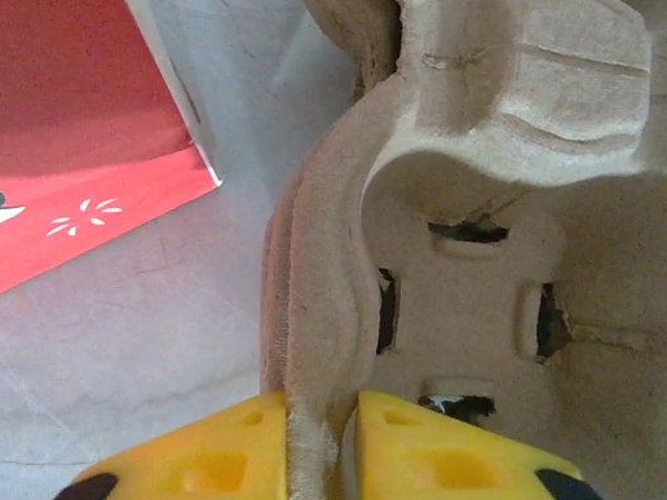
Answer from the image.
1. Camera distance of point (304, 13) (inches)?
I'd say 6.3 inches.
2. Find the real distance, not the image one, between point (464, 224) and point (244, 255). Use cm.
That's roughly 6.5 centimeters.
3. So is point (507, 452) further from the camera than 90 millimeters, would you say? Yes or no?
no
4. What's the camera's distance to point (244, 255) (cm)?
Depth: 15.5 centimeters.
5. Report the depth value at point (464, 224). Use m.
That's 0.138 meters.
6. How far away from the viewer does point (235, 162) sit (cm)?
Approximately 15.6 centimeters.
